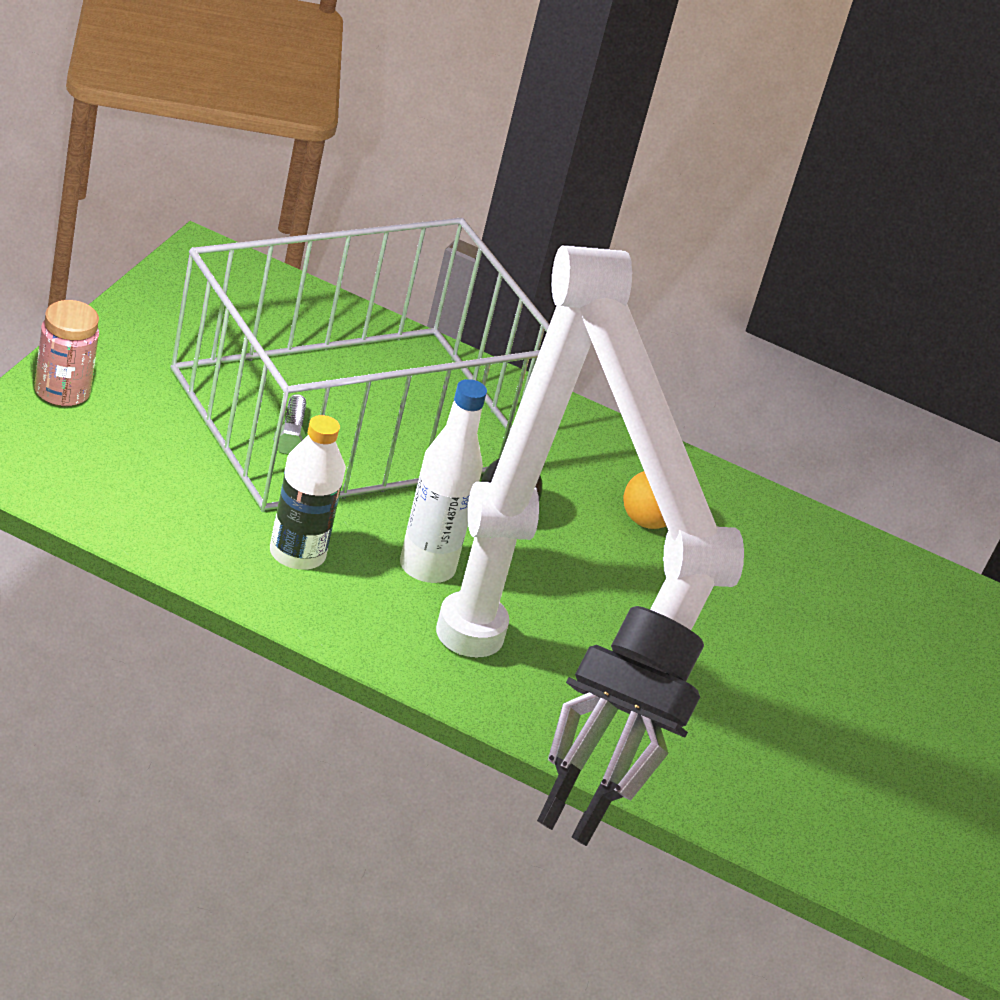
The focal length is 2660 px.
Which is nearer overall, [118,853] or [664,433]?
[664,433]

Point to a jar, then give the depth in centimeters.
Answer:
(67, 353), 280.0 centimeters

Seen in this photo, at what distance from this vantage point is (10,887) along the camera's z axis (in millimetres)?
3520

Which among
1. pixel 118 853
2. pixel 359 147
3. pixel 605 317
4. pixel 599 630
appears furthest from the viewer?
pixel 359 147

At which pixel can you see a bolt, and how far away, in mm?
(292, 425), 2857 mm

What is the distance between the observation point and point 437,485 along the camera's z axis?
2.675 metres

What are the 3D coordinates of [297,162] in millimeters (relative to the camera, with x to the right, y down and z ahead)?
(-364, -606, 4772)

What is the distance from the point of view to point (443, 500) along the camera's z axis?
105.64 inches

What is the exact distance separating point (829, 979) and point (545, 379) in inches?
61.06

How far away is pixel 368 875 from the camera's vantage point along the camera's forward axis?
3671 mm

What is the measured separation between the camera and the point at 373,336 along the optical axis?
3056mm

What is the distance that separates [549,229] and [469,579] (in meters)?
1.453

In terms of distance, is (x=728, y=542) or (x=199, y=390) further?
(x=199, y=390)

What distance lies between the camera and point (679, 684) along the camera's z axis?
2.329 metres

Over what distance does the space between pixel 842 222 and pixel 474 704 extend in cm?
230.6

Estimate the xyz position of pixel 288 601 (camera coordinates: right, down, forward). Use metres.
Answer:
(-0.213, 0.102, 2.682)

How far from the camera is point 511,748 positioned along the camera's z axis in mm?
2582

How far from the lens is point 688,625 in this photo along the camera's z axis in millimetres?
2364

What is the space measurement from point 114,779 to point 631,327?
1.612 m
